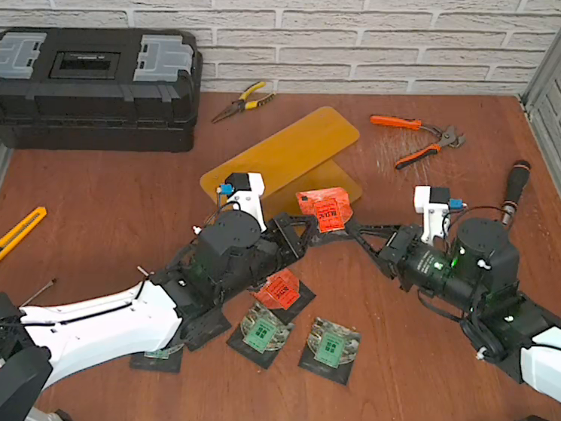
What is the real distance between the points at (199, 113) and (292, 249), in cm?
55.3
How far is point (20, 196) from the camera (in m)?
1.061
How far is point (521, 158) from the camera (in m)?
1.123
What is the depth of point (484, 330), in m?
0.625
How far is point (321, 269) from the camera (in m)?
0.969
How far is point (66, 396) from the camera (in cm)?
83.1
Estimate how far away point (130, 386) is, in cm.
84.3
